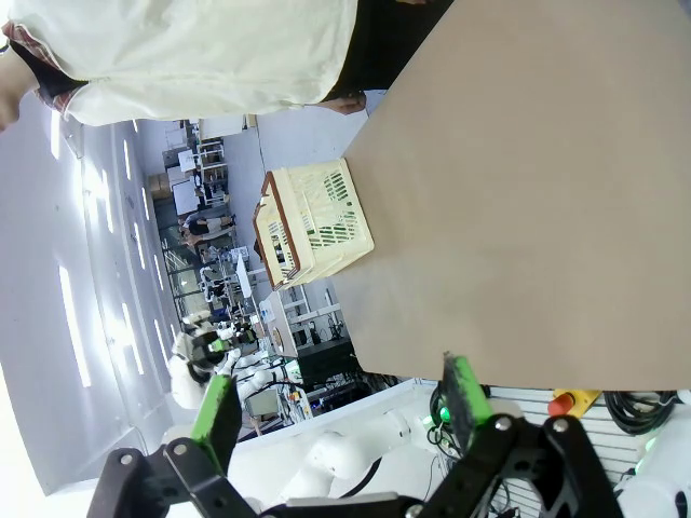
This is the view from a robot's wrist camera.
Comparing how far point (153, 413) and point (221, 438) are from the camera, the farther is point (153, 413).
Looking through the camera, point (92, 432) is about 2.57 metres away.
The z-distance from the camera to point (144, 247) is 5.14 metres.
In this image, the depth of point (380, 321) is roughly 1.05 metres.
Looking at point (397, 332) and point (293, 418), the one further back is point (293, 418).
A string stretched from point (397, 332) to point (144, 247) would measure 5.19 metres.
